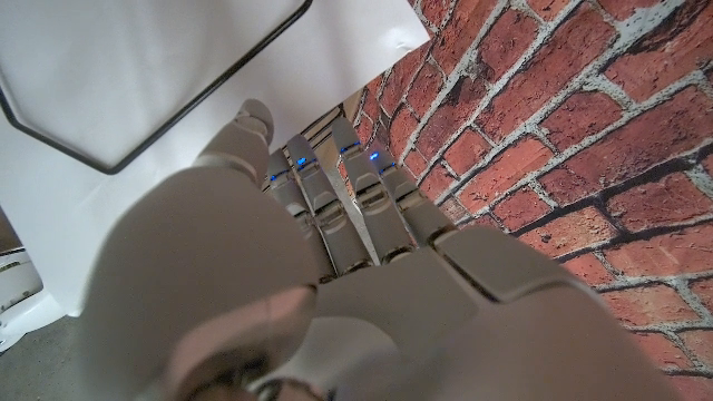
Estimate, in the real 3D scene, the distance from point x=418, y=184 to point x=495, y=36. around 0.33 m
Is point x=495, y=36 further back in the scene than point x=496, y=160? no
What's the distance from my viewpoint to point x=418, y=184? around 0.64 m
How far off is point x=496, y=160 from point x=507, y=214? around 0.10 m
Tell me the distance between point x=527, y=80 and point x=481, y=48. around 0.08 m
